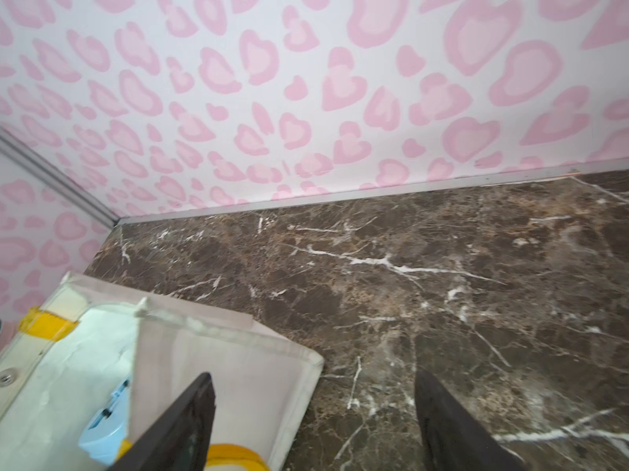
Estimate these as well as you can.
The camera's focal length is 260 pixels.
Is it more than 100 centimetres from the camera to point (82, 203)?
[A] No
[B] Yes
[A] No
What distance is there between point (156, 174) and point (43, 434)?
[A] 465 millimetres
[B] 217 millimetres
[A] 465 millimetres
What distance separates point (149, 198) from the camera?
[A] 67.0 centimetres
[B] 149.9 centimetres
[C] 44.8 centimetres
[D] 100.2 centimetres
[A] 67.0 centimetres
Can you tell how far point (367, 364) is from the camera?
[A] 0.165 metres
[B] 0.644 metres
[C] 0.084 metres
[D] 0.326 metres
[D] 0.326 metres
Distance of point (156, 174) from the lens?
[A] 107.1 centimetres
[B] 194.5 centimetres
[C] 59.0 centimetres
[C] 59.0 centimetres
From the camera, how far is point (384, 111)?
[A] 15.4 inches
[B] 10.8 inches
[A] 15.4 inches
